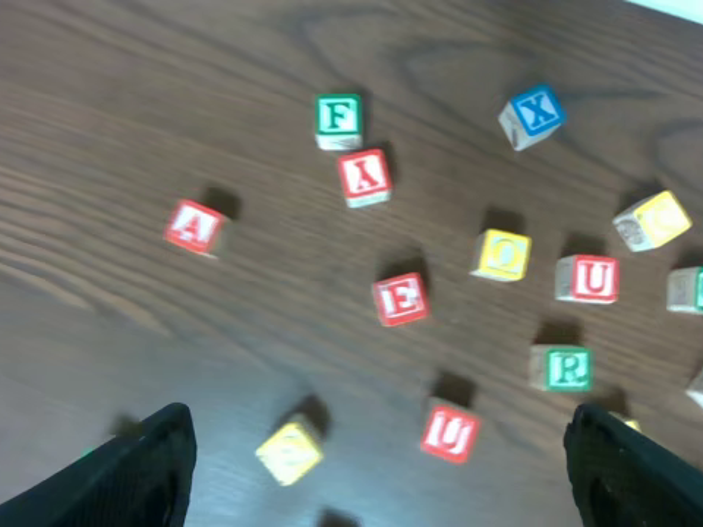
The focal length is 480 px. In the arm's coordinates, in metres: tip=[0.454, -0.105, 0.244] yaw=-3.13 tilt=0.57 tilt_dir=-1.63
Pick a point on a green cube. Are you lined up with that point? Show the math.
Green cube: at (339, 110)
Spot straight below the gripper: (359, 351)
Error right in the image ≈ -0.017 m
Error up in the image ≈ 0.165 m
Image right, in the arm's axes = (cos(yaw), sin(yaw)) = (cos(-3.13), sin(-3.13)) = (-1.000, -0.012)
Image up, in the arm's axes = (-sin(yaw), cos(yaw)) = (0.012, -1.000)
Move = error right × image right + error up × image up = -0.017 × (-1.000, -0.012) + 0.165 × (0.012, -1.000) = (0.019, -0.165) m
Target = tip + move = (0.454, -0.105) + (0.019, -0.165) = (0.473, -0.270) m
Distance to move = √(0.019² + (-0.165)²) = 0.166 m
Lined up (within 0.02 m)? 0.166 ≥ 0.02, so no
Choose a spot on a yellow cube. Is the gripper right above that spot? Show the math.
Yellow cube: at (290, 454)
Spot straight below the gripper: (359, 351)
Error right in the image ≈ -0.045 m
Error up in the image ≈ -0.064 m
Image right, in the arm's axes = (cos(yaw), sin(yaw)) = (cos(-3.13), sin(-3.13)) = (-1.000, -0.012)
Image up, in the arm's axes = (-sin(yaw), cos(yaw)) = (0.012, -1.000)
Move = error right × image right + error up × image up = -0.045 × (-1.000, -0.012) + (-0.064) × (0.012, -1.000) = (0.044, 0.065) m
Target = tip + move = (0.454, -0.105) + (0.044, 0.065) = (0.498, -0.040) m
Distance to move = √(0.044² + 0.065²) = 0.078 m
Lined up (within 0.02 m)? 0.078 ≥ 0.02, so no
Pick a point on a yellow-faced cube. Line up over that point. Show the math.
Yellow-faced cube: at (501, 258)
Spot straight below the gripper: (359, 351)
Error right in the image ≈ 0.094 m
Error up in the image ≈ 0.064 m
Image right, in the arm's axes = (cos(yaw), sin(yaw)) = (cos(-3.13), sin(-3.13)) = (-1.000, -0.012)
Image up, in the arm's axes = (-sin(yaw), cos(yaw)) = (0.012, -1.000)
Move = error right × image right + error up × image up = 0.094 × (-1.000, -0.012) + 0.064 × (0.012, -1.000) = (-0.093, -0.065) m
Target = tip + move = (0.454, -0.105) + (-0.093, -0.065) = (0.361, -0.170) m
Distance to move = √((-0.093)² + (-0.065)²) = 0.113 m
Lined up to begin with (within 0.02 m)? 0.113 ≥ 0.02, so no
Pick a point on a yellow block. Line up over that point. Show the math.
Yellow block: at (661, 217)
Spot straight below the gripper: (359, 351)
Error right in the image ≈ 0.202 m
Error up in the image ≈ 0.094 m
Image right, in the arm's axes = (cos(yaw), sin(yaw)) = (cos(-3.13), sin(-3.13)) = (-1.000, -0.012)
Image up, in the arm's axes = (-sin(yaw), cos(yaw)) = (0.012, -1.000)
Move = error right × image right + error up × image up = 0.202 × (-1.000, -0.012) + 0.094 × (0.012, -1.000) = (-0.201, -0.096) m
Target = tip + move = (0.454, -0.105) + (-0.201, -0.096) = (0.253, -0.201) m
Distance to move = √((-0.201)² + (-0.096)²) = 0.223 m
Lined up to begin with (within 0.02 m)? 0.223 ≥ 0.02, so no
